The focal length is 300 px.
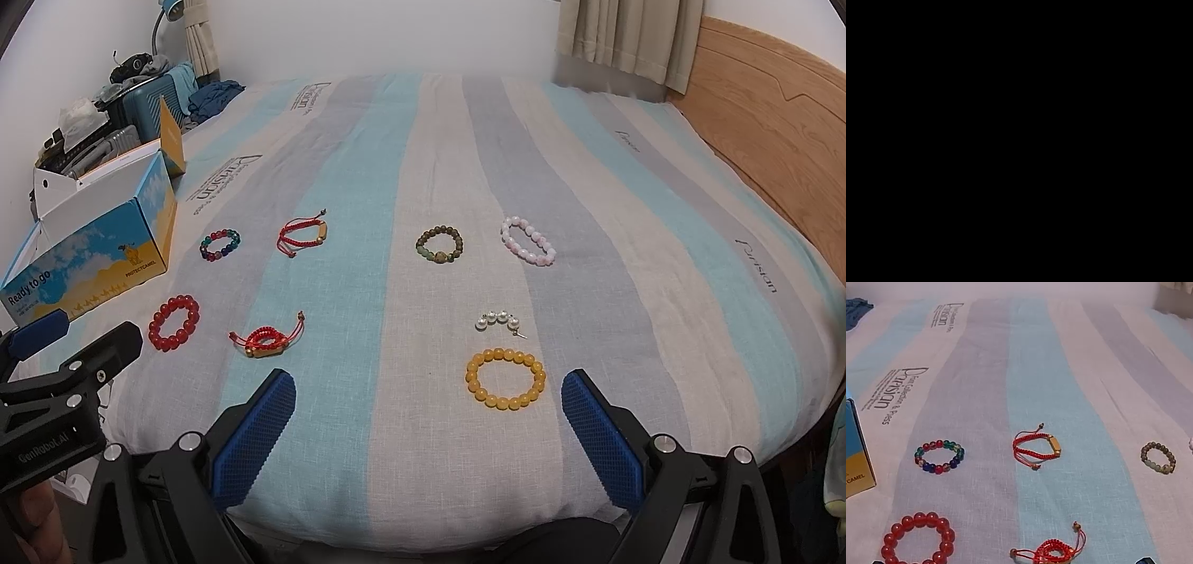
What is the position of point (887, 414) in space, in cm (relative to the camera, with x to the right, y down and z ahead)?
(-22.7, -2.2, 47.7)

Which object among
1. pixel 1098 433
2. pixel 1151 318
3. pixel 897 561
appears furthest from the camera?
pixel 1151 318

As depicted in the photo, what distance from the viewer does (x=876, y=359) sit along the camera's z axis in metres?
0.738

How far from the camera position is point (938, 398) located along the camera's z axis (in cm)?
52.7

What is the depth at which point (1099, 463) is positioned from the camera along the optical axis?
38.0 cm

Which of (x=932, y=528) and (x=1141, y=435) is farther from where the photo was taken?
(x=1141, y=435)

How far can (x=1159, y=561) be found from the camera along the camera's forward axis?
0.258m

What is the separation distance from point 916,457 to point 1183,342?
1.036 m

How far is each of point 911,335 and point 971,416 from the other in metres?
0.592

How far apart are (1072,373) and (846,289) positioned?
1195mm

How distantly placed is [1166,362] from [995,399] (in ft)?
1.828

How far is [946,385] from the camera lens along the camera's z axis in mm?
577

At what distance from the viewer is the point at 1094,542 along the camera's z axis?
0.279 m

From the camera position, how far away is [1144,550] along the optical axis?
270mm

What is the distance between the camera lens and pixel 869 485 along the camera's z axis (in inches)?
12.75

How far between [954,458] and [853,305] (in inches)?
43.63

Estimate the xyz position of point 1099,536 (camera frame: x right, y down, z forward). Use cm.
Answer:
(8.5, 11.5, 28.4)

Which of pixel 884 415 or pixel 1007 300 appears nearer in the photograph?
pixel 884 415

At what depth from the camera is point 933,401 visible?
514 mm

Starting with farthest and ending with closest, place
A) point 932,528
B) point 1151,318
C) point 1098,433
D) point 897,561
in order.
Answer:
point 1151,318, point 1098,433, point 932,528, point 897,561

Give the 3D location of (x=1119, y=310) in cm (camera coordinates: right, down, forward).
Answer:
(43.0, -50.9, 118.2)

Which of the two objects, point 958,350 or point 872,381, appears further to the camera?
point 958,350

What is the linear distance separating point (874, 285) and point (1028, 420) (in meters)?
1.181
